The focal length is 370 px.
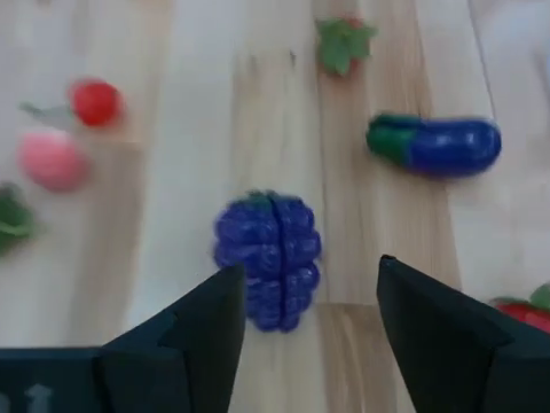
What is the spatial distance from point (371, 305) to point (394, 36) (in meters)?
0.191

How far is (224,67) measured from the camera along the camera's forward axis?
23.6 cm

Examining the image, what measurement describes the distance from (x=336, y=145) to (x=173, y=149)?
0.096 metres

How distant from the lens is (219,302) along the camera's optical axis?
7.7cm

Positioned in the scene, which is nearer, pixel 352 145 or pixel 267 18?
pixel 352 145

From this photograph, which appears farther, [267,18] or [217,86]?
[267,18]

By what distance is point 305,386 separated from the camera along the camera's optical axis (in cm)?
17.5

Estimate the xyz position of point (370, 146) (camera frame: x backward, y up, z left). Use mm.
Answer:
(-213, 35, -55)

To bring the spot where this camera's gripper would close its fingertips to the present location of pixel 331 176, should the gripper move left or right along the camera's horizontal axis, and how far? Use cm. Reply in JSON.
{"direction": "right", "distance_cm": 2.3}

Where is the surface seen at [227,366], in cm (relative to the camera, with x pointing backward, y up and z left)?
(-8.1, -3.5, 1.0)

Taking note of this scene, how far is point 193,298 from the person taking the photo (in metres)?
0.078

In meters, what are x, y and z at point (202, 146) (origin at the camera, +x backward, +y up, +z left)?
(-0.214, 0.035, 0.042)

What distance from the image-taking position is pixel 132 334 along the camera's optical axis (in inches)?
2.50

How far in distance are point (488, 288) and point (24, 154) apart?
0.251m

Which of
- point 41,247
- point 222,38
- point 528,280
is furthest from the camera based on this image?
point 222,38

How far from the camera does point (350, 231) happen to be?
20.7 centimetres

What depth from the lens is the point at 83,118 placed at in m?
0.200

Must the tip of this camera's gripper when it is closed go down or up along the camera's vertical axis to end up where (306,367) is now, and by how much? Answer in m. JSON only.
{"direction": "down", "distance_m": 0.058}

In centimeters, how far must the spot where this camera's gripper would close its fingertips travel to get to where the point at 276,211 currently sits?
5.3

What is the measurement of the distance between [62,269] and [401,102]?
0.221 meters

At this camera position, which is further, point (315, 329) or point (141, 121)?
point (141, 121)

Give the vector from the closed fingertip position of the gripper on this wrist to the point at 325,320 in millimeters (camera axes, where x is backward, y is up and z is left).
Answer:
(-78, -38, -16)

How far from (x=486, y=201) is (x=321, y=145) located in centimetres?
10.6

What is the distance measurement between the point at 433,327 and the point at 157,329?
5.3 cm

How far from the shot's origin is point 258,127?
0.732 ft

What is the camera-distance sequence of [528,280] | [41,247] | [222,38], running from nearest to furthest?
[41,247] → [528,280] → [222,38]

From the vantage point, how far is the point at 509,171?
235 mm
